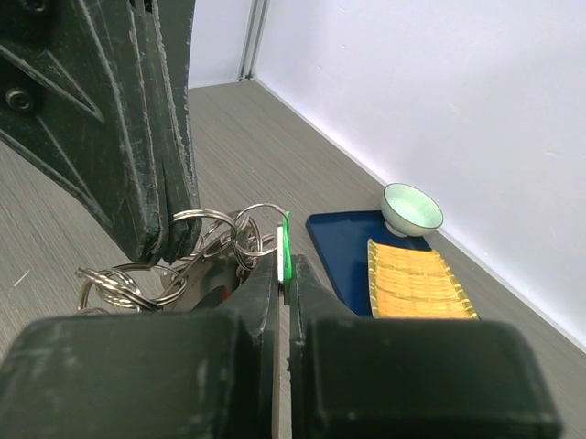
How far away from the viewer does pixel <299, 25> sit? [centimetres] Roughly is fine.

78 cm

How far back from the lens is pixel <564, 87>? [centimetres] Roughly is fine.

51 cm

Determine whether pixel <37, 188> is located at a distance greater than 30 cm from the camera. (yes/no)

yes

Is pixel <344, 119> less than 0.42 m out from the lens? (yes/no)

no

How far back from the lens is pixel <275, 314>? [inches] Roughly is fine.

3 in

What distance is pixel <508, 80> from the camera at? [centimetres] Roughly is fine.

55 cm

